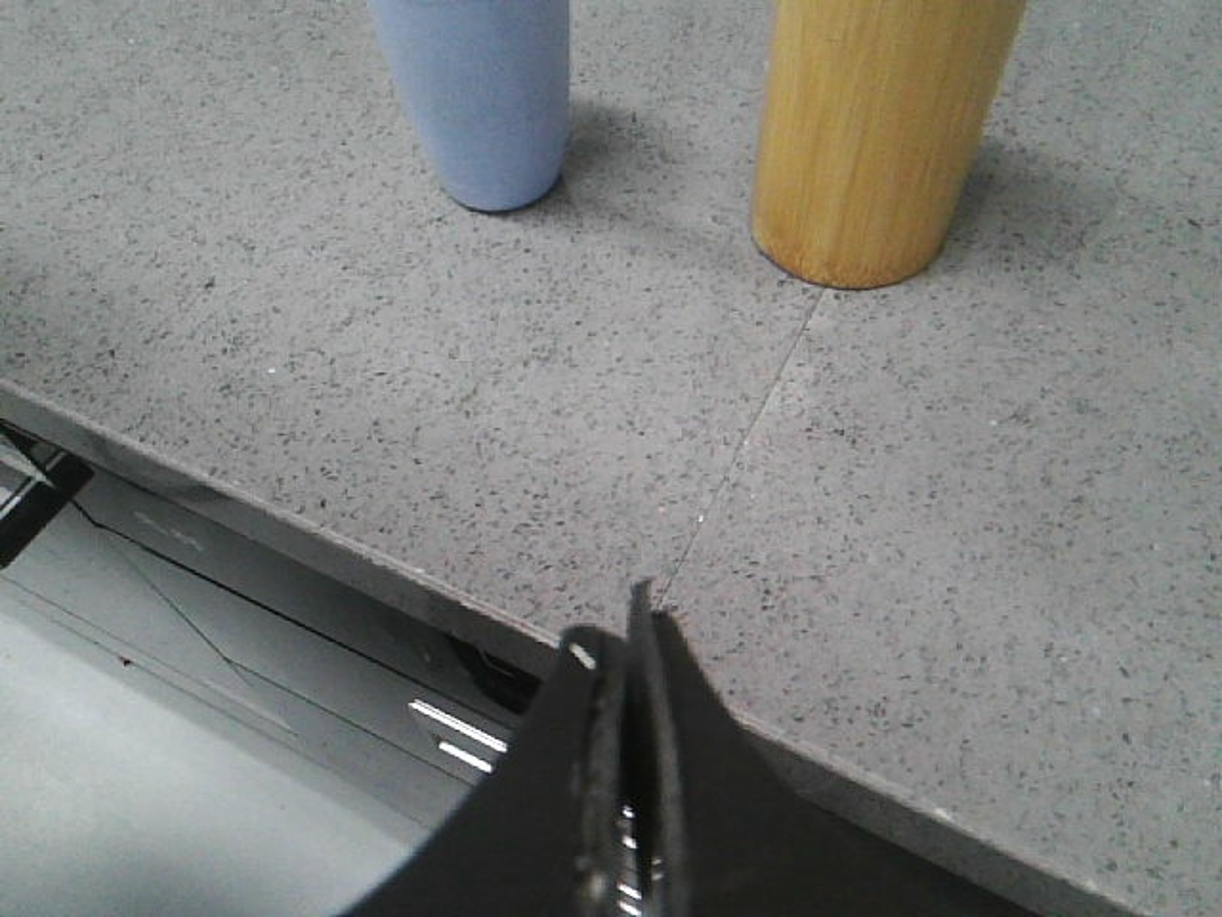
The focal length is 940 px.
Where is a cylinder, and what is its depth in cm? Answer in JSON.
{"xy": [881, 85], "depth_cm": 29.7}
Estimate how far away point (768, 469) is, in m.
0.327
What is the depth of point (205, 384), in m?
0.359
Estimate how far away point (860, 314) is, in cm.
36.5
